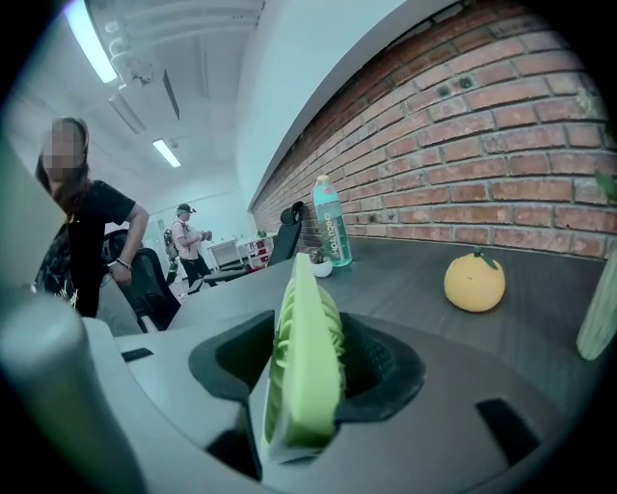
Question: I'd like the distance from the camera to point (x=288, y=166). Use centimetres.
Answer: 117.4 cm

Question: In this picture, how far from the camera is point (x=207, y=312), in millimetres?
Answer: 339 mm

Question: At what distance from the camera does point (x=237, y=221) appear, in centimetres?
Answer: 398.8 cm

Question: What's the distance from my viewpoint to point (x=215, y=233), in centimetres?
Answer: 377.2 cm

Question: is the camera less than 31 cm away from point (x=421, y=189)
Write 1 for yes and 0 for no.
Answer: 0

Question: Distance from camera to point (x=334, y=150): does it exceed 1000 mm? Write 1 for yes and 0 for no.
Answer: 0

